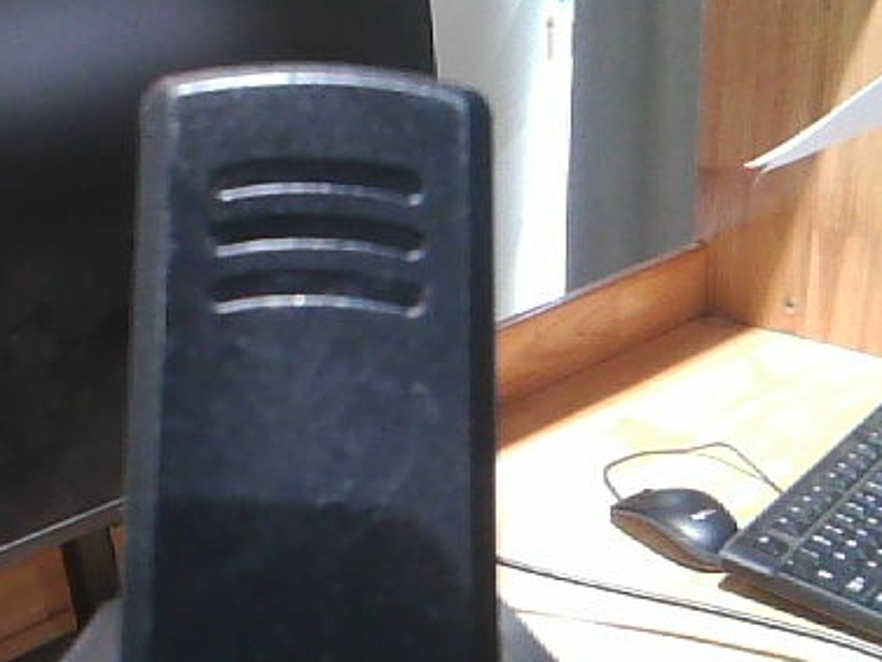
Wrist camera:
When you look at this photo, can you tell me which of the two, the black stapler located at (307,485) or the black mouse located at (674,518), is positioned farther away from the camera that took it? the black mouse
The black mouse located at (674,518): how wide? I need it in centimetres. 5.5cm
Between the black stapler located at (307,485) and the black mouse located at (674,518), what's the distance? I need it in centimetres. 82.1cm
